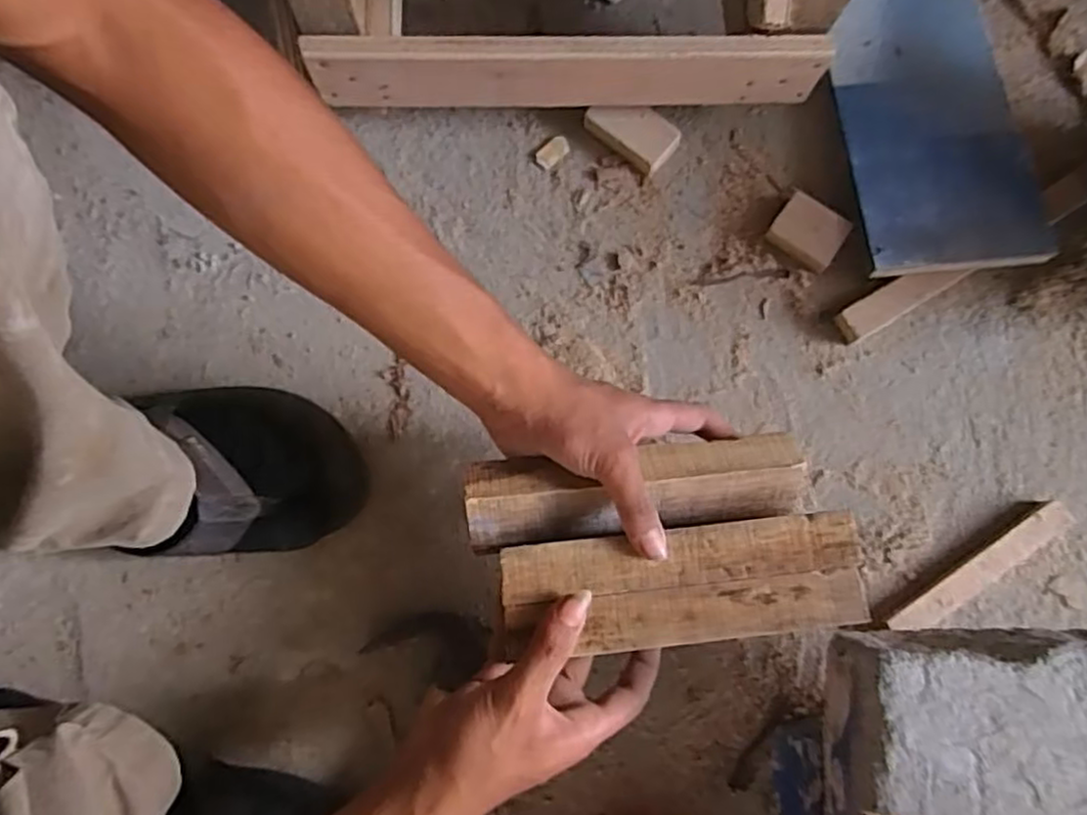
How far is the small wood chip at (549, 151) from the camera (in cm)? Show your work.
Endpoints: (537, 165), (567, 139)
True span: about 3.2 cm
Apparent span = sqrt((567 - 537)^2 + (165 - 139)^2) = 40 px
Focal length: about 710 px
Distance from the camera = focal length * true span / apparent span = 710 * 3.2 / 40 = 56.8 cm
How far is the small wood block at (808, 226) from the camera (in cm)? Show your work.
Endpoints: (779, 212), (838, 251)
True span: about 5.6 cm
Apparent span = sqrt((838 - 779)^2 + (251 - 212)^2) = 71 px
Distance from the camera = focal length * true span / apparent span = 710 * 5.6 / 71 = 56.0 cm
